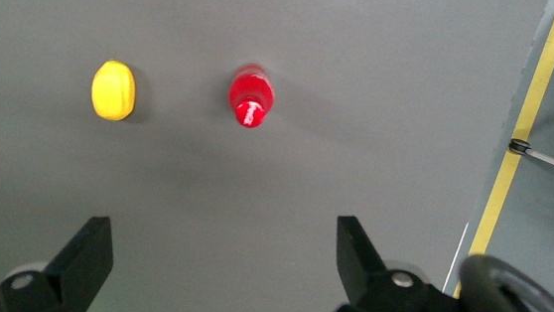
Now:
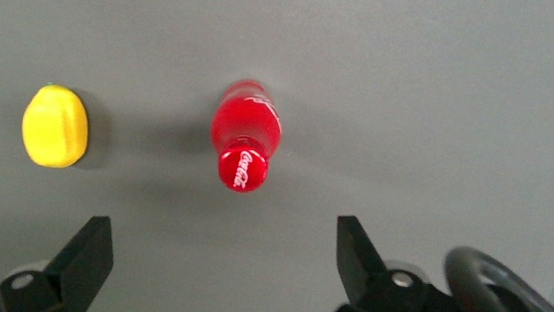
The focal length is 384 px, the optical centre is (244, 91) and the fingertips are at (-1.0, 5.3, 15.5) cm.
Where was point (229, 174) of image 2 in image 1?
[241, 116]
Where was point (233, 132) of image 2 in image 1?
[243, 94]
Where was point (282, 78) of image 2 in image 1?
[277, 64]
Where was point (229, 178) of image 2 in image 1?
[241, 119]
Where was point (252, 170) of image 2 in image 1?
[255, 115]
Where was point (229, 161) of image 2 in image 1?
[241, 110]
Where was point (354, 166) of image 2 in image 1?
[327, 130]
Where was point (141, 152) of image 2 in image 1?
[173, 112]
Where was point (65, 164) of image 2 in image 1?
[119, 117]
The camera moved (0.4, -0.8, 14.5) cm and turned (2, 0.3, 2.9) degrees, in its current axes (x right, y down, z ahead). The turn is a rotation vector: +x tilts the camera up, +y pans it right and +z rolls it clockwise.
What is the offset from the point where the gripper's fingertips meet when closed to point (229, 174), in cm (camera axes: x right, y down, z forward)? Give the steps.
Match in image 1: (241, 116)
Lens distortion: small
With the camera's turn undone = (241, 116) rotated by (-2, -0.3, -2.9) degrees = (241, 130)
Shift in y = 130 - 174 = -44 px
Pixels from centre = 130 - 91 = 39 px
Depth = (focal length * move down - pixels from centre * move ahead) / shift = (384 * (-0.8) - 39 * 14.5) / (-44) = (-307.2 - 565.5) / (-44) = -872.7 / (-44) = 19.8 cm
Right of the camera = (x - centre x) * depth / focal length = (229 - 244) * 19.8 / 384 = -0.8 cm
Down from the camera = (y - centre y) * depth / focal length = (174 - 91) * 19.8 / 384 = 4.3 cm
From the fingertips = (right, down, depth) - fingertips = (-0.8, 4.3, 19.8) - (-1.0, 5.3, 15.5) = (0.2, -1.0, 4.3) cm
Between the fingers? no
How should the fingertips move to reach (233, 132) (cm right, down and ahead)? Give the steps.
Match in image 1: (243, 94)
Lens distortion: small
With the camera's turn undone = (243, 94) rotated by (-2, -0.3, -2.9) degrees = (241, 108)
Shift in y = 108 - 132 = -24 px
Pixels from centre = 108 - 91 = 17 px
Depth = (focal length * move down - pixels from centre * move ahead) / shift = (384 * (-0.8) - 17 * 14.5) / (-24) = (-307.2 - 246.5) / (-24) = -553.7 / (-24) = 23.1 cm
Right of the camera = (x - centre x) * depth / focal length = (233 - 244) * 23.1 / 384 = -0.7 cm
Down from the camera = (y - centre y) * depth / focal length = (132 - 91) * 23.1 / 384 = 2.5 cm
From the fingertips = (right, down, depth) - fingertips = (-0.7, 2.5, 23.1) - (-1.0, 5.3, 15.5) = (0.3, -2.8, 7.6) cm
Between the fingers? no
